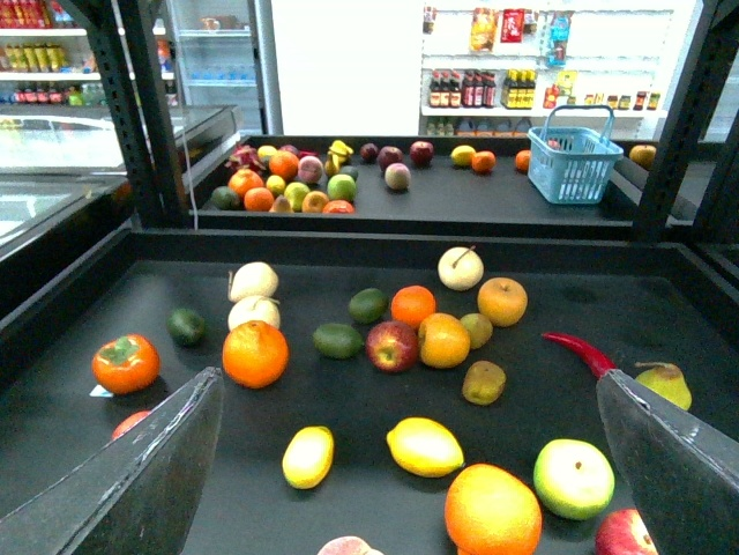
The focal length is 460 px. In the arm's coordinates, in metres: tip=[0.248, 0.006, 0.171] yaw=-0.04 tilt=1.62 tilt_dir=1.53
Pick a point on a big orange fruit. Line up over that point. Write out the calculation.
Big orange fruit: at (494, 509)
Spot straight below the gripper: below the image
Gap right in the image: about 0.104 m
Gap up in the image: about 0.217 m
Image right, in the arm's axes = (cos(yaw), sin(yaw)) = (cos(-0.04), sin(-0.04)) = (0.999, -0.040)
Image up, in the arm's axes = (-sin(yaw), cos(yaw)) = (0.040, 0.999)
Move = gap right * image right + gap up * image up = 0.104 * (0.999, -0.040) + 0.217 * (0.040, 0.999) = (0.113, 0.213) m
Goal = tip + move = (0.248, 0.006) + (0.113, 0.213) = (0.361, 0.219) m
Length of the move = sqrt(0.113^2 + 0.213^2) = 0.241 m
Lined up to begin with (within 0.02 m)? 0.241 >= 0.02, so no
